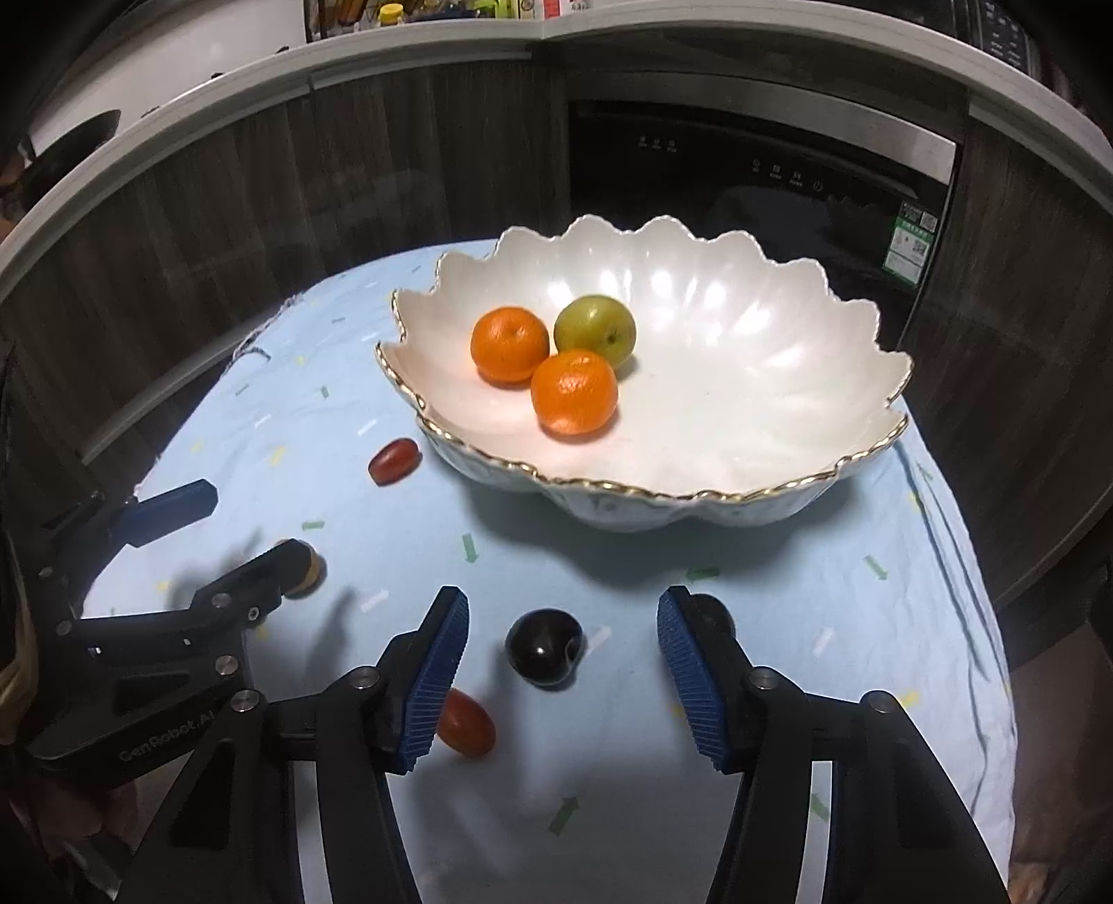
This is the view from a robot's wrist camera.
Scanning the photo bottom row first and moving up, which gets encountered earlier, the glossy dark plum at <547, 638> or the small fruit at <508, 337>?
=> the glossy dark plum
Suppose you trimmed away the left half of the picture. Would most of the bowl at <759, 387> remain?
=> yes
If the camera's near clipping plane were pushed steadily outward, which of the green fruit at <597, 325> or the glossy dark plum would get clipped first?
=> the glossy dark plum
